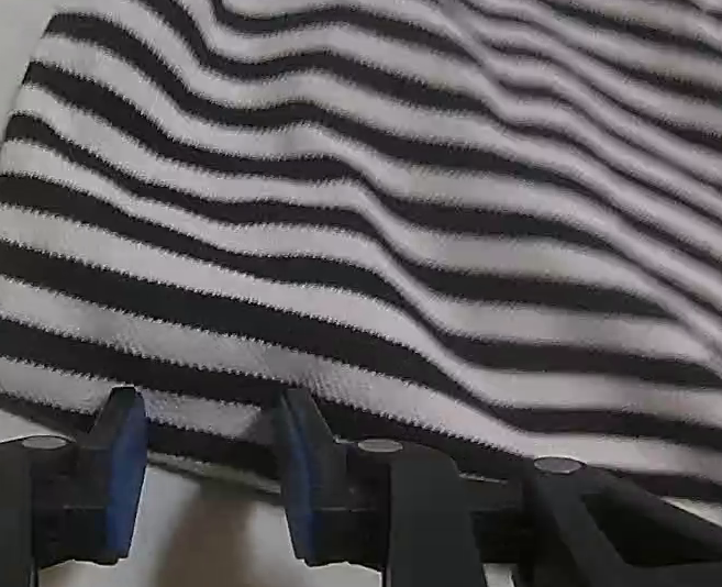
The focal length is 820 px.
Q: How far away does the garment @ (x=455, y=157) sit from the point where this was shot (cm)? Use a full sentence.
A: Looking through the camera, the garment @ (x=455, y=157) is about 20.0 cm away.
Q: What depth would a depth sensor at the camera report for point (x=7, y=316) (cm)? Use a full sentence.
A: From where the picture was taken, point (x=7, y=316) is about 15.6 cm away.
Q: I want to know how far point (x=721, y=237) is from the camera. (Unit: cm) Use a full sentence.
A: The estimated depth of point (x=721, y=237) from the camera is 23.7 cm.
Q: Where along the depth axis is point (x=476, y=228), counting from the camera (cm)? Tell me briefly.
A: The distance between the lens and point (x=476, y=228) is 19.7 cm.
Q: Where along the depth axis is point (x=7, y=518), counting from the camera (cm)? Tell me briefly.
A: The camera depth at point (x=7, y=518) is 8.0 cm.
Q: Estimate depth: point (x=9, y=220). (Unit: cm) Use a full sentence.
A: Seen from the camera, point (x=9, y=220) lies at a depth of 15.8 cm.
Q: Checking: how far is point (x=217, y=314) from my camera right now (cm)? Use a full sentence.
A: The estimated depth of point (x=217, y=314) from the camera is 16.5 cm.
